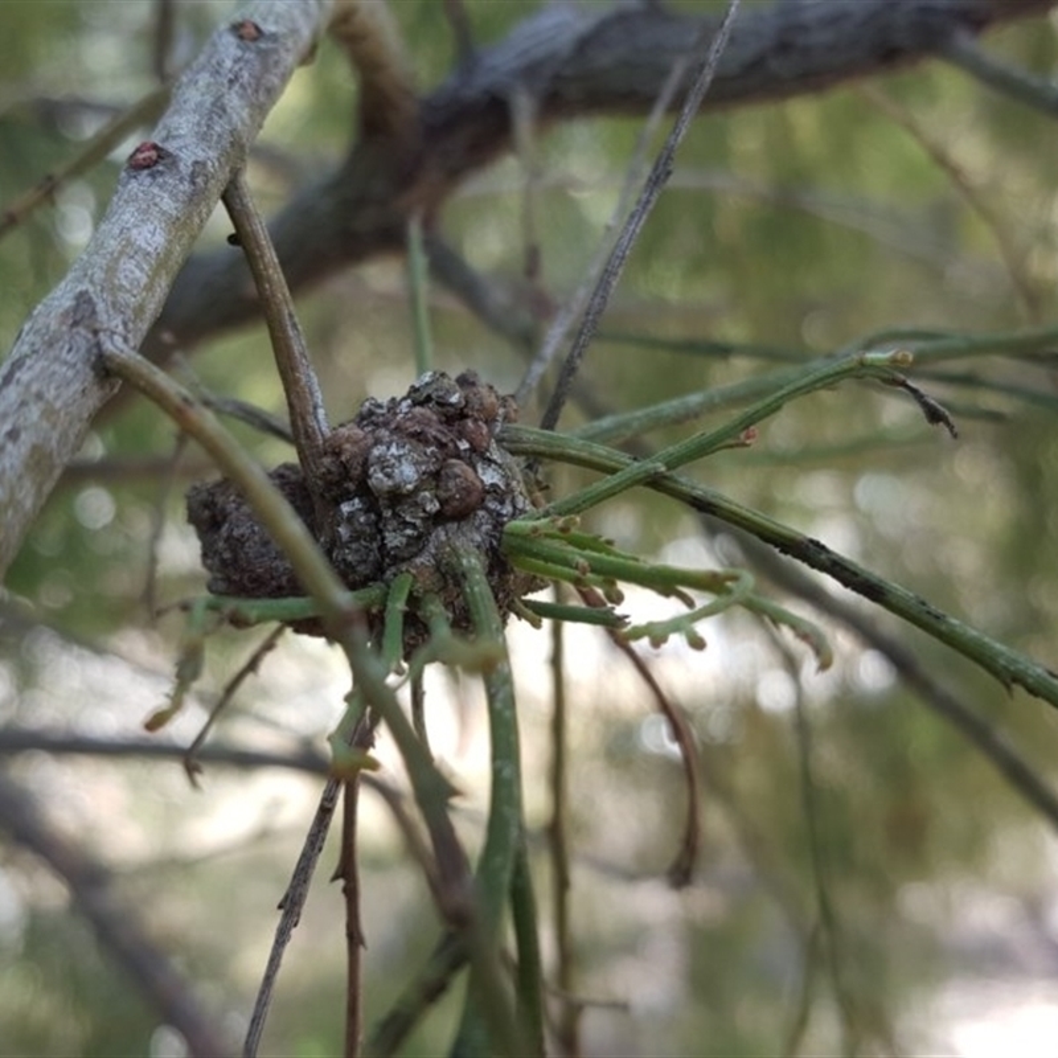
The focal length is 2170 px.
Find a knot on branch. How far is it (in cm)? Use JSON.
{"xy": [386, 501], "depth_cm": 25.7}
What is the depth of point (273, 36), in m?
0.28
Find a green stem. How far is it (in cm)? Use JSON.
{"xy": [419, 295], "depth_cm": 34.9}
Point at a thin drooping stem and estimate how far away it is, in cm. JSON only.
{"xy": [729, 429], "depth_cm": 25.1}
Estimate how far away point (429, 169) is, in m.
0.47
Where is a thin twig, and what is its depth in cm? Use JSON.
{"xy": [282, 325], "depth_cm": 25.9}
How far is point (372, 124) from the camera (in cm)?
47.0
